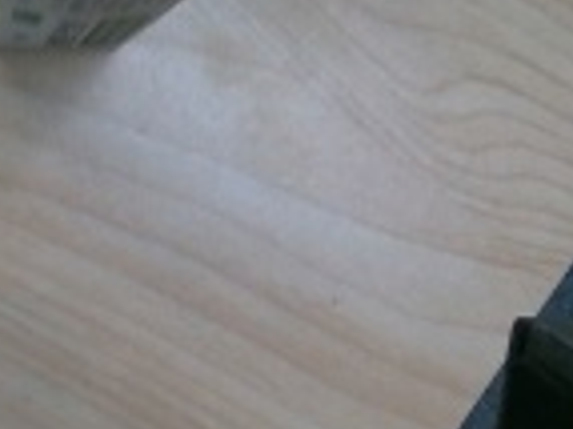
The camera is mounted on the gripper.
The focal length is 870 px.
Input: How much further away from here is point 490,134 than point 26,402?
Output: 36 millimeters
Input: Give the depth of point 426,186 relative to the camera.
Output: 213 millimeters
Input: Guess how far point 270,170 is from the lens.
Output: 199 millimeters
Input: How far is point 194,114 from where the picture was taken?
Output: 192 millimeters
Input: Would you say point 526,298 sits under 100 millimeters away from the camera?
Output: Nope
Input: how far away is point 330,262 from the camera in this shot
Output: 206 millimeters
